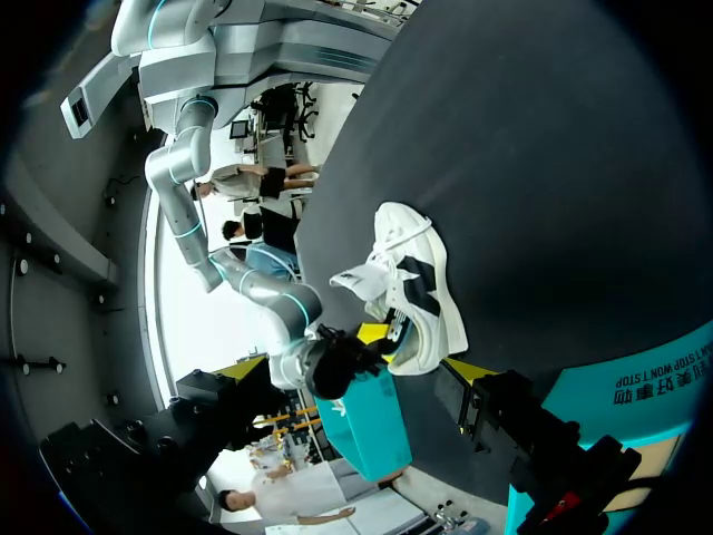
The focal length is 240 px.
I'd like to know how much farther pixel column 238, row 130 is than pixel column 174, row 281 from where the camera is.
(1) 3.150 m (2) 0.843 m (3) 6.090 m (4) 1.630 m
(2) 0.843 m
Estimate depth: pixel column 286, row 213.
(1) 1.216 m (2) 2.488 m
(2) 2.488 m
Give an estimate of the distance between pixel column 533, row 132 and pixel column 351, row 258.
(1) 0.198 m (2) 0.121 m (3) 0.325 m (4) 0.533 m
(4) 0.533 m
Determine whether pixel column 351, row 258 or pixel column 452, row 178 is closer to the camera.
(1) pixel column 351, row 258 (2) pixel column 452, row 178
(2) pixel column 452, row 178
